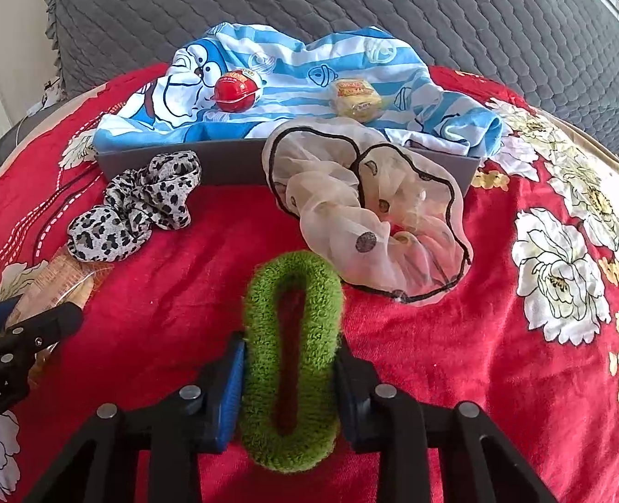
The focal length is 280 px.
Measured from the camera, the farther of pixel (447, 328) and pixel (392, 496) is pixel (447, 328).
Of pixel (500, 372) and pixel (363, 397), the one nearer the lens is pixel (363, 397).
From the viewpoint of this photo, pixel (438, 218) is 12.5 cm away.
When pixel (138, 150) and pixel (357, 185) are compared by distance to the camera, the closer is pixel (357, 185).
